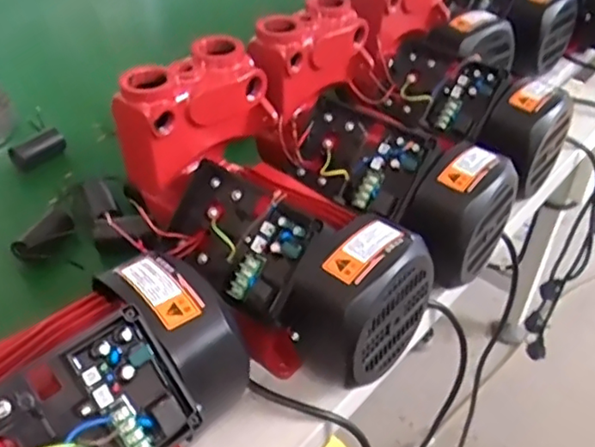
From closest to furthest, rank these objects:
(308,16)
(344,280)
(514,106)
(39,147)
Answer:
(344,280) < (308,16) < (514,106) < (39,147)

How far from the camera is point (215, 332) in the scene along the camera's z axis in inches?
15.57

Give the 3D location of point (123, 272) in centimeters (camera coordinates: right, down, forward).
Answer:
(-11.8, 3.3, 41.6)

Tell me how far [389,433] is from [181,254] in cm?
90.0

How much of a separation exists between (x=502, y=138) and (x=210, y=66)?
30.8 cm

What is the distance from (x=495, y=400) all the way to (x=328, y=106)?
970 mm

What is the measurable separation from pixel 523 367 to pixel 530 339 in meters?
0.208

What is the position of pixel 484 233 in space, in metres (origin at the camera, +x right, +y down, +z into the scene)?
(0.164, 0.009, 0.539)

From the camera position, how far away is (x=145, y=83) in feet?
1.510

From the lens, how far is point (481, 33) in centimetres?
75.8

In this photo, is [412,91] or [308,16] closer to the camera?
[308,16]

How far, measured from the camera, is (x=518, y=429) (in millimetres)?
1307

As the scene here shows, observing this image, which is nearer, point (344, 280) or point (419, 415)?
point (344, 280)

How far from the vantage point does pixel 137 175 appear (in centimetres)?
49.2

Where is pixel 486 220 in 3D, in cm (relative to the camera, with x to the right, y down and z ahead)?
(16.4, -0.3, 53.4)

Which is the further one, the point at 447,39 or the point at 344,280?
the point at 447,39

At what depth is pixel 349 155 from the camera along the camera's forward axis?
568 millimetres

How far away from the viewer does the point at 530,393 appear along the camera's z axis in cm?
133.0

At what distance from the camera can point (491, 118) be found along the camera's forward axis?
0.626 m

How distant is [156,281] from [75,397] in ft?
0.289

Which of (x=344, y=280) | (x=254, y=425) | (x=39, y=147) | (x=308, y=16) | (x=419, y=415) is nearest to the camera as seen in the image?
(x=344, y=280)

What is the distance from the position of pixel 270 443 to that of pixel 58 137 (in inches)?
17.31

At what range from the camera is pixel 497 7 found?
863mm
